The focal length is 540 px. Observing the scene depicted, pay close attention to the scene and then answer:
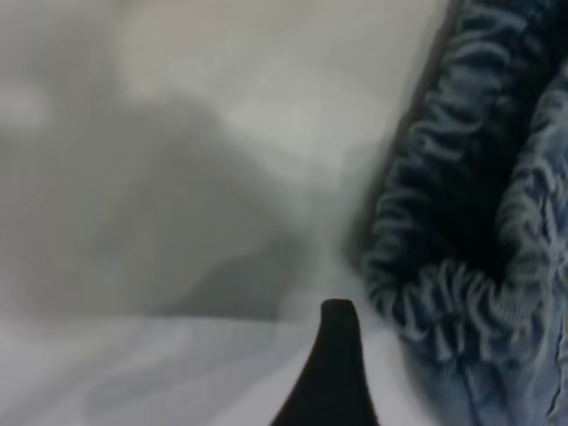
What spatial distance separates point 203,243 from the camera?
0.117m

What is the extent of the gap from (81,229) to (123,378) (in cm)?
3.9

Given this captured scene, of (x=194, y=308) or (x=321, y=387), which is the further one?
(x=194, y=308)

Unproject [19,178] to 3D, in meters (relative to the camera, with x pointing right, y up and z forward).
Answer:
(-0.045, 0.007, 0.091)

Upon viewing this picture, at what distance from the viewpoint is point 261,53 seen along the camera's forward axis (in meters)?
0.107

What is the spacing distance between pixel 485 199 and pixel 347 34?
0.193 ft

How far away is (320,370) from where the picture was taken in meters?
0.094

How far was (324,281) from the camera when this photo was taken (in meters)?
0.145

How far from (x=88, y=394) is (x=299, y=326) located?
0.178 ft

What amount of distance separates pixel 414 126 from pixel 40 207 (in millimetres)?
91

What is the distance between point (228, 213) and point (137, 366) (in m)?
0.041

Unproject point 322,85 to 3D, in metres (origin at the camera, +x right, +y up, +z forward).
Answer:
(0.007, 0.029, 0.118)

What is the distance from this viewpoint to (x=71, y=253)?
103 millimetres

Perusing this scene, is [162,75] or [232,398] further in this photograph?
[232,398]

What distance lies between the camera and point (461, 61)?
13.5 centimetres

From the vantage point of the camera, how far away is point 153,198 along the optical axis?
4.20 inches

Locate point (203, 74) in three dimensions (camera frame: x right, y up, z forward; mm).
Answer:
(-16, 28, 103)

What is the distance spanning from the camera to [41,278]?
10.2 cm

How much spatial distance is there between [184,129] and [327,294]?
66 mm

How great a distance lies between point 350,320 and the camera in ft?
0.376
